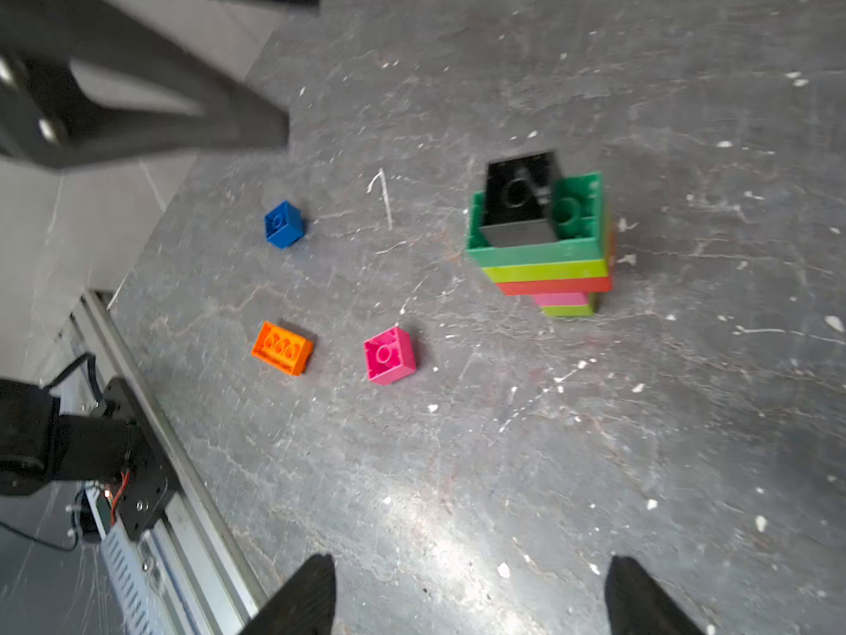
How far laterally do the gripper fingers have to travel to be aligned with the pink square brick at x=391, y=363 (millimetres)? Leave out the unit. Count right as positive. -68
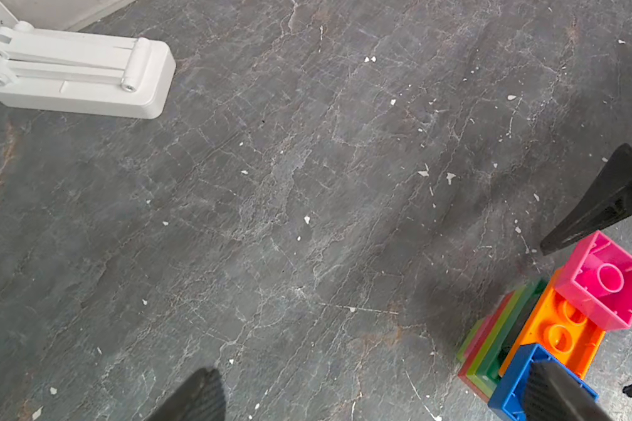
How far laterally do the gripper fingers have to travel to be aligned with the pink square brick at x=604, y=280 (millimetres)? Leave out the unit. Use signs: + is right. +114
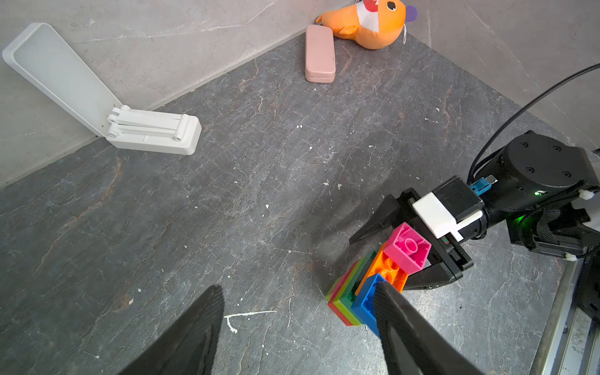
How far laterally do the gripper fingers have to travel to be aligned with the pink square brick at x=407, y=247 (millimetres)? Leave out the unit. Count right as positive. +104
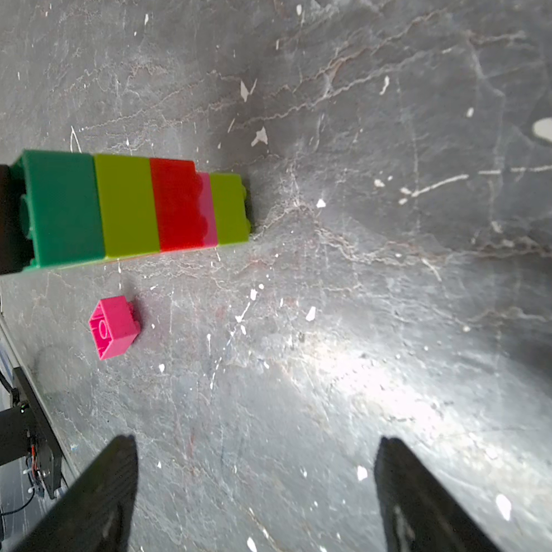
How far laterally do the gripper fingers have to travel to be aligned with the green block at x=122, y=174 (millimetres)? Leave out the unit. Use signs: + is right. -49
